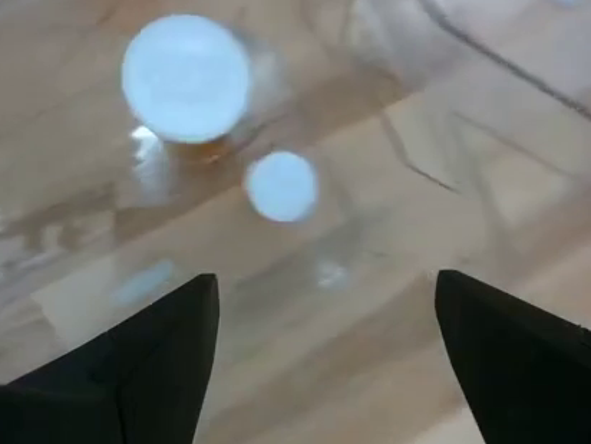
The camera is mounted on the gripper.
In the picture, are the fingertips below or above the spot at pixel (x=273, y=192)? below
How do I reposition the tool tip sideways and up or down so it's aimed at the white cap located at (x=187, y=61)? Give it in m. left 0.044, up 0.049
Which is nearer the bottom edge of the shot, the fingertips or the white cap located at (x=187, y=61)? the fingertips
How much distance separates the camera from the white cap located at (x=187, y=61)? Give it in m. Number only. 0.162
